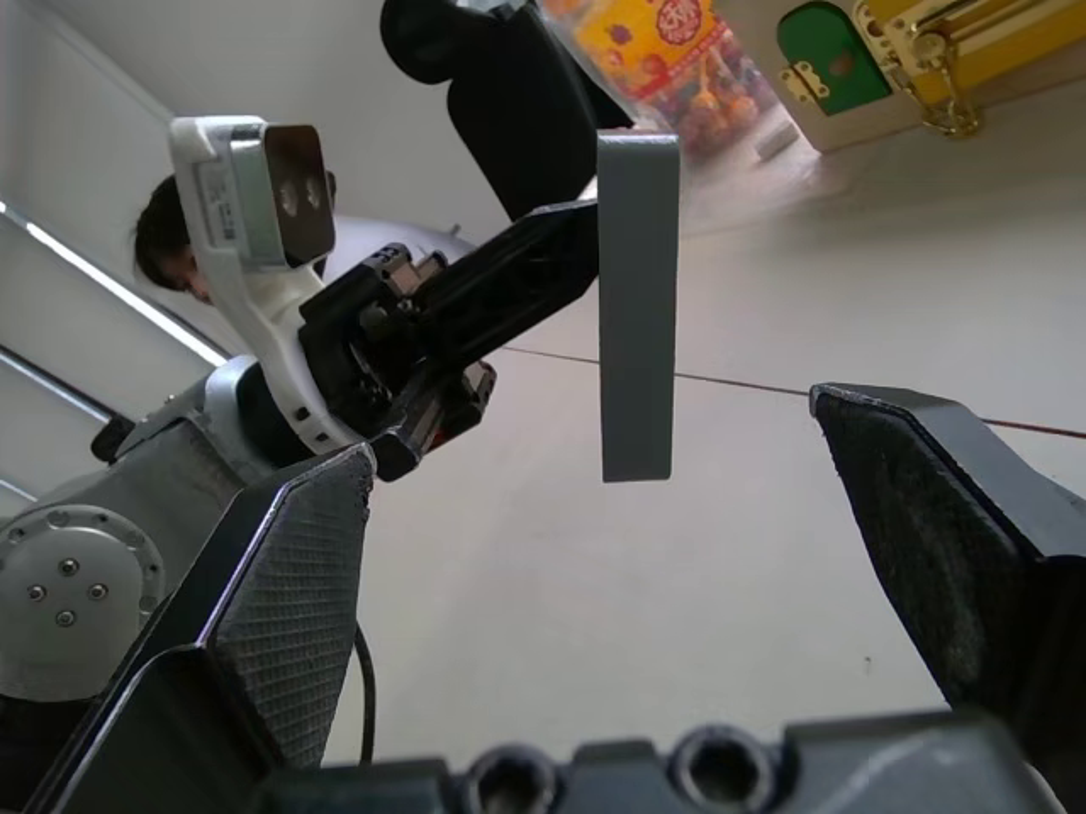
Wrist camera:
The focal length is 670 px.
Query: Can you estimate how wide the lid actually is?
Result: The width across the lid works out to 1.5 cm.
Query: what depth is the lid at
Result: The depth of the lid is 12.3 cm.
